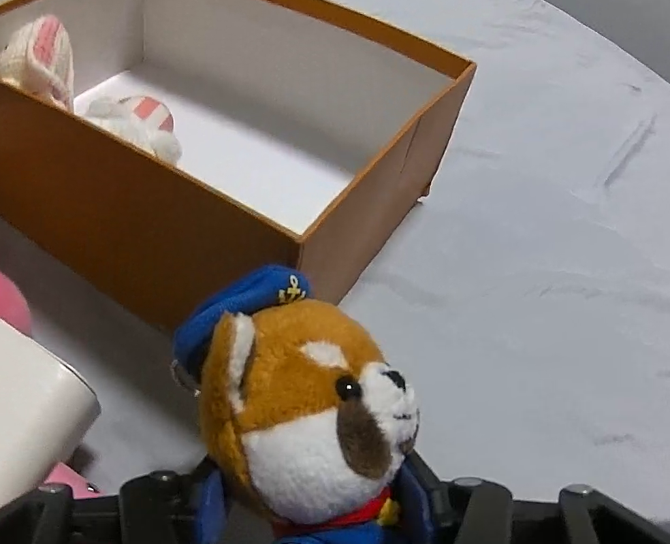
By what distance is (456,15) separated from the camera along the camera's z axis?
0.732 metres

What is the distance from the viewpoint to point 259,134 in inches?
15.55

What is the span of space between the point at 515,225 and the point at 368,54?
184 millimetres

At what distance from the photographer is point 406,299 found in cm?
32.8

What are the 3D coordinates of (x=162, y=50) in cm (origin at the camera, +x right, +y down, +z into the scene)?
(-15.3, -20.6, 41.1)

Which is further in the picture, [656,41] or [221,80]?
[656,41]

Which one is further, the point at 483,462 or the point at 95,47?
the point at 95,47

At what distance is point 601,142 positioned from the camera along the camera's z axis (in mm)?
571

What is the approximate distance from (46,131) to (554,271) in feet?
1.201

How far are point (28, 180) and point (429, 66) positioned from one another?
270 millimetres

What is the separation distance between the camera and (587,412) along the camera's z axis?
0.978 feet

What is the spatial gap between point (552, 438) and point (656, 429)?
10.0cm

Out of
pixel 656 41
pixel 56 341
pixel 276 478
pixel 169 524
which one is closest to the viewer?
pixel 169 524

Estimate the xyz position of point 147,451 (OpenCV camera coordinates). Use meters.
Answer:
(-0.095, 0.090, 0.232)

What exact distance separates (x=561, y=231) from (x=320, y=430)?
1.281 feet

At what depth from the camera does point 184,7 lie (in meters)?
0.378

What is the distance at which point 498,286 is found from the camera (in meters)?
0.355

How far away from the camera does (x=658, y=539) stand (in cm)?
6.1

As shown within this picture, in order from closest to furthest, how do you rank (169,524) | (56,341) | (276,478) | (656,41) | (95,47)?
(169,524), (276,478), (56,341), (95,47), (656,41)

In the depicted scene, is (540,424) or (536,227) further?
(536,227)

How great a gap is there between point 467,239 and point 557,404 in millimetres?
144

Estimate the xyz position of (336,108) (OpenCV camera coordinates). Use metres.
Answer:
(0.002, -0.128, 0.380)

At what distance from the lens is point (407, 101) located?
354 mm
